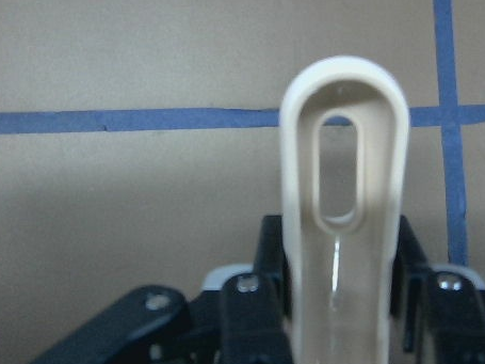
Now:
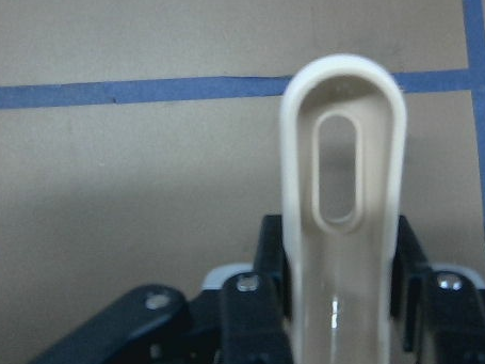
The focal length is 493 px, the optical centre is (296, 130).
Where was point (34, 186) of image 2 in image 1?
[27, 208]
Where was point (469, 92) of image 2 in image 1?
[439, 128]
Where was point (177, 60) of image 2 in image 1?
[166, 91]
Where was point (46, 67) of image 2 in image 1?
[40, 95]
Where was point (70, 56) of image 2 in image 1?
[64, 84]
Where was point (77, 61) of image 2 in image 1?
[70, 90]
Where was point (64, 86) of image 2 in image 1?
[57, 114]
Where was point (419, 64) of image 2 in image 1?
hidden
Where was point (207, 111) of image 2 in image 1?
[193, 140]
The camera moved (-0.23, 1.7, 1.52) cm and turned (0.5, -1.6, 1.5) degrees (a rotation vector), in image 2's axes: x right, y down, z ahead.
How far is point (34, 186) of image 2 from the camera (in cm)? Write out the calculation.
Same point in image 1: (27, 208)
Lens distortion: small
With the camera's turn undone = (27, 208) rotated by (-0.5, 1.6, -1.5) degrees = (46, 218)
Disparity in y = 218 - 186 = 32 px
Pixels from centre = 218 - 130 = 88 px
Depth = (focal length × move down - pixels from centre × move ahead) / disparity = (493 × 1.7 - 88 × 1.52) / 32 = (838.1 - 133.76) / 32 = 704.34 / 32 = 22.0 cm
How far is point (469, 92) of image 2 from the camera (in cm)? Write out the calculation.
Same point in image 1: (439, 128)
Lens distortion: small
With the camera's turn undone = (439, 128) rotated by (-0.5, 1.6, -1.5) degrees = (454, 128)
Disparity in y = 128 - 92 = 36 px
Pixels from centre = 128 - 130 = -2 px
Depth = (focal length × move down - pixels from centre × move ahead) / disparity = (493 × 1.7 - (-2) × 1.52) / 36 = (838.1 - (-3.04)) / 36 = 841.14 / 36 = 23.4 cm
